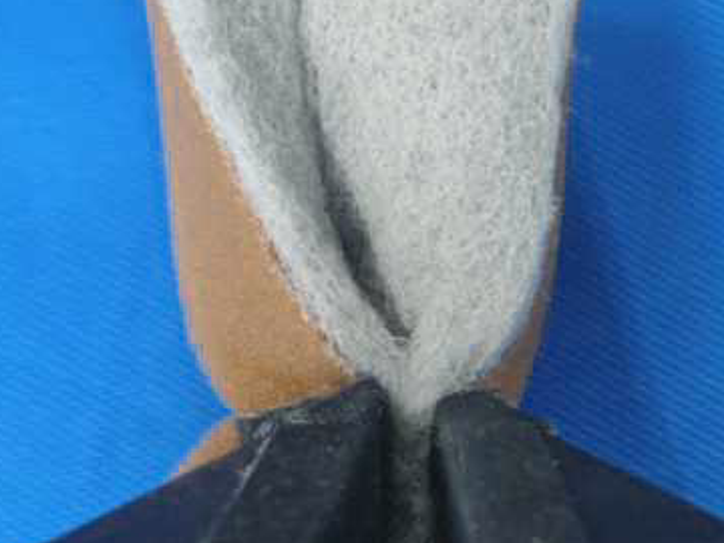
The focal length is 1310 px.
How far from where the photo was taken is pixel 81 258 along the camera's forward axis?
0.192 metres

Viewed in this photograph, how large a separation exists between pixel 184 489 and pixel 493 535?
0.089 feet

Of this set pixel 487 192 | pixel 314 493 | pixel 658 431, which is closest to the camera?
pixel 314 493

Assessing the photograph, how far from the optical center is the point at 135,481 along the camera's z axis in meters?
0.186

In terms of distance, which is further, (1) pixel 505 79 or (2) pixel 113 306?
(2) pixel 113 306

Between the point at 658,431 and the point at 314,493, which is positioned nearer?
the point at 314,493

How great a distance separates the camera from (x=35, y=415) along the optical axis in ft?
0.616

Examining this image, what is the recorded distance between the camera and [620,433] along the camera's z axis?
0.188m

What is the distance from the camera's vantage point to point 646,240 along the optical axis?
0.193 meters

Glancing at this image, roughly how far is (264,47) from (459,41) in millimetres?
23

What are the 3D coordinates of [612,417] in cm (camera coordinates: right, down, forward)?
(3.7, 2.1, 18.9)

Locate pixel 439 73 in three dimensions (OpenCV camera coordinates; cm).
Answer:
(0.9, -2.4, 15.8)

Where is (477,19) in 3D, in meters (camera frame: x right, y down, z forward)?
(0.014, -0.030, 0.157)

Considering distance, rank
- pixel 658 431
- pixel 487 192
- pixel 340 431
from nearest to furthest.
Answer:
pixel 340 431 < pixel 487 192 < pixel 658 431

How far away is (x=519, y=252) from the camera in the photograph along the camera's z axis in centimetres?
15.2

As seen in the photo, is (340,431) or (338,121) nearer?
(340,431)

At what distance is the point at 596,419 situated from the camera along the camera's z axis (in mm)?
188

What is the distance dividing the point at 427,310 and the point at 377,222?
0.014 m

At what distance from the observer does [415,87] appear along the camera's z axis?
0.519 feet

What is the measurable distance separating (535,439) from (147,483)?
87 millimetres

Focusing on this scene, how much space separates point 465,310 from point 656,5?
0.245 feet

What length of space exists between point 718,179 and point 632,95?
0.060 ft

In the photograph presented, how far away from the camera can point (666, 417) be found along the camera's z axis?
0.189 m
